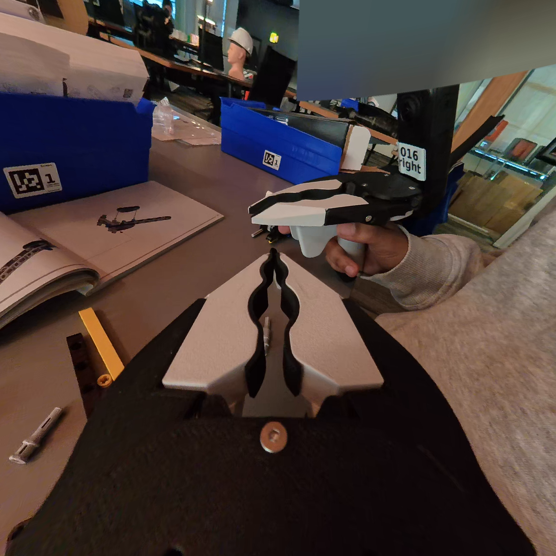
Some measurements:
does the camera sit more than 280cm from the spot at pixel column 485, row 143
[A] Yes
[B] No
[A] Yes
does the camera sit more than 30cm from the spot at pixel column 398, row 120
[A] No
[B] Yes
[A] No
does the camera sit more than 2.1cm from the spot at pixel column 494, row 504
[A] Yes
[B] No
[A] Yes
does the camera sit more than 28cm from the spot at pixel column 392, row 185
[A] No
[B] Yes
[A] No
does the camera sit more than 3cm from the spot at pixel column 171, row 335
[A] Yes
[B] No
[A] Yes
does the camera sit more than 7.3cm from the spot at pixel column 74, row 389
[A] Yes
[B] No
[A] Yes
